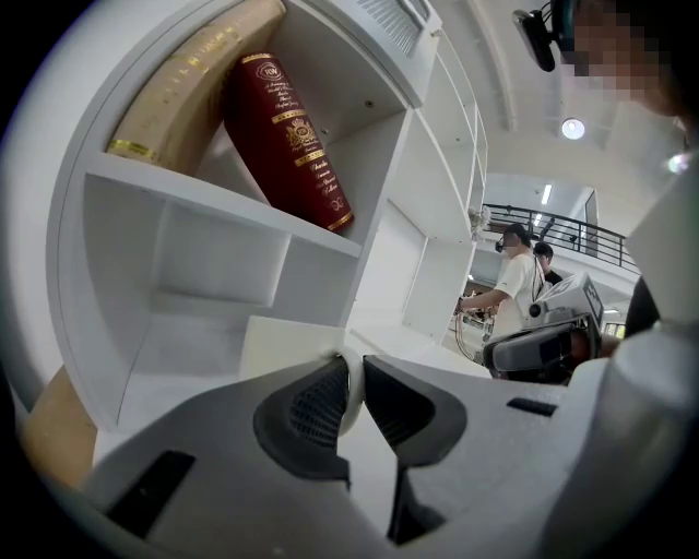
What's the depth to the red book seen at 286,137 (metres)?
Approximately 0.123 m.
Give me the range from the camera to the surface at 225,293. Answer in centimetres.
Approximately 31.0 cm.
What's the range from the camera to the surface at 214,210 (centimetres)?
Approximately 9.5 cm.
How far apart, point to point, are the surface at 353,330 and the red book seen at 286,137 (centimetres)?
Approximately 56.4 cm.
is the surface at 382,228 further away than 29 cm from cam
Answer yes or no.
Yes.
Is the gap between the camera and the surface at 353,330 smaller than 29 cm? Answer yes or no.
No.
